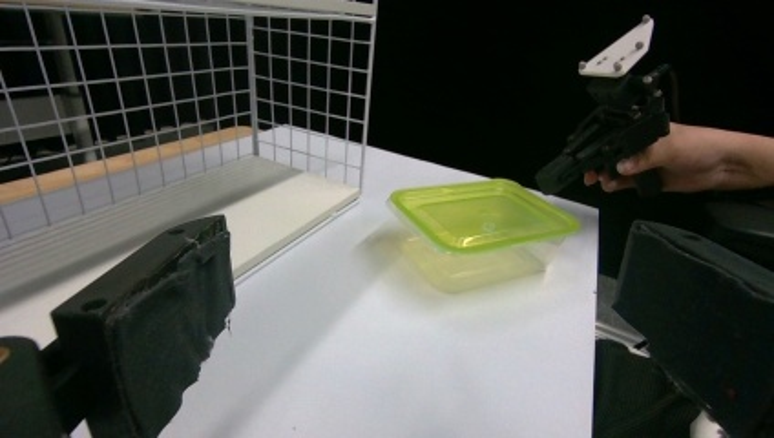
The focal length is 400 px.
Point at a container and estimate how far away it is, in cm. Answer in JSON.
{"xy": [506, 243], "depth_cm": 30.9}
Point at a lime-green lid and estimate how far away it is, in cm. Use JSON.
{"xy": [484, 214], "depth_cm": 37.5}
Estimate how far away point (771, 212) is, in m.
0.38
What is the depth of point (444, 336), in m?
0.28
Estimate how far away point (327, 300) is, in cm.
29.8
